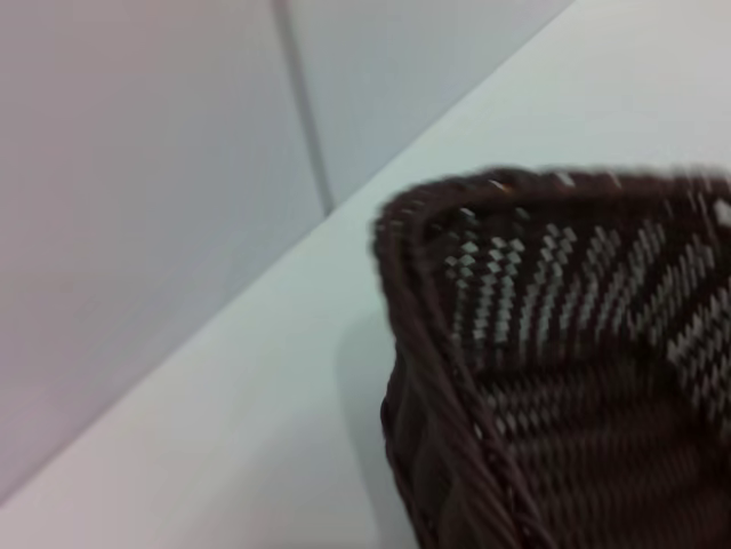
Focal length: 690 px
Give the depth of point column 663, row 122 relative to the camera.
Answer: 535 millimeters.
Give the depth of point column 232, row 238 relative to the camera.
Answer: 446 millimeters.
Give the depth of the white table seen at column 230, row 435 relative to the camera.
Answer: 431 millimeters.
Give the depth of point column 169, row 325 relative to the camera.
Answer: 444 millimeters.
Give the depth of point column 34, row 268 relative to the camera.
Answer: 347 millimeters.
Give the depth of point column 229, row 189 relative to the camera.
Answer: 421 millimeters.
